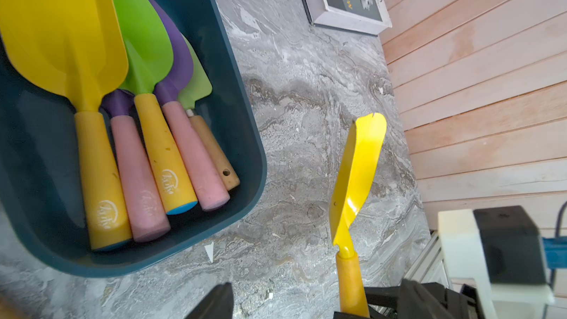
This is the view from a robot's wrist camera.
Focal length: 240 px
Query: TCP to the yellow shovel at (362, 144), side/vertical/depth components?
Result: 29 millimeters right, 29 millimeters up and 70 millimeters forward
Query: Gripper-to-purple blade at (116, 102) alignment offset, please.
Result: 175 millimeters left and 34 millimeters up
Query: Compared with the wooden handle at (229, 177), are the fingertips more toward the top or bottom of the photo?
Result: bottom
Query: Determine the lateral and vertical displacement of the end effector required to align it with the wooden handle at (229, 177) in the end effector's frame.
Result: 86 millimeters left and 35 millimeters down
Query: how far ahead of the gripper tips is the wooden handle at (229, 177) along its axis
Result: 139 millimeters
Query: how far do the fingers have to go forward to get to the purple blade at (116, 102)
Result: 143 millimeters
